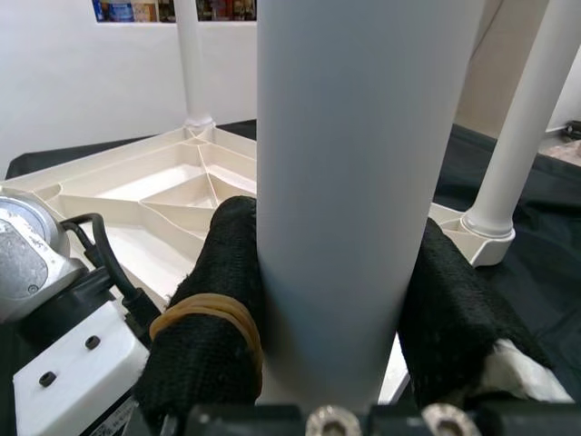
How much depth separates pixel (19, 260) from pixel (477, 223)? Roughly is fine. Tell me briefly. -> My estimate is 22 centimeters.
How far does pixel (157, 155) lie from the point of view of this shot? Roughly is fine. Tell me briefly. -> The camera is 52 centimeters from pixel (157, 155).
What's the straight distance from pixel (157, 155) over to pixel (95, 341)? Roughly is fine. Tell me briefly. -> Roughly 42 centimeters in a straight line.
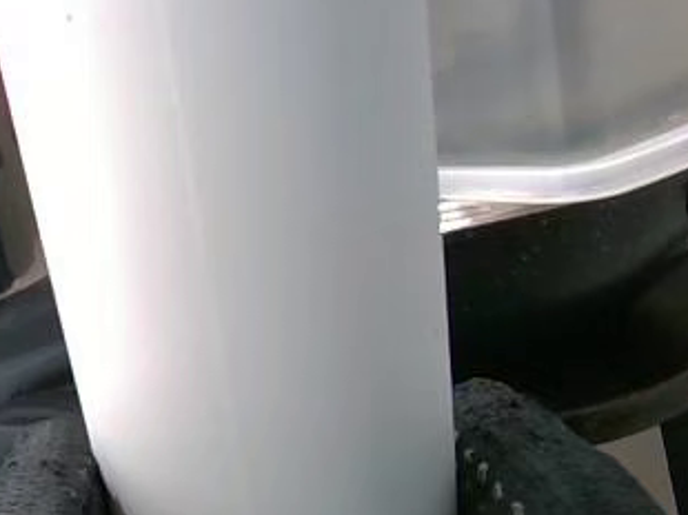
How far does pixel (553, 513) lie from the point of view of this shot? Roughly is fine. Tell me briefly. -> The camera is 7 centimeters from pixel (553, 513).
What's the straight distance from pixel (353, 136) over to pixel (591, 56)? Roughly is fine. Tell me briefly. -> Roughly 33 centimeters in a straight line.
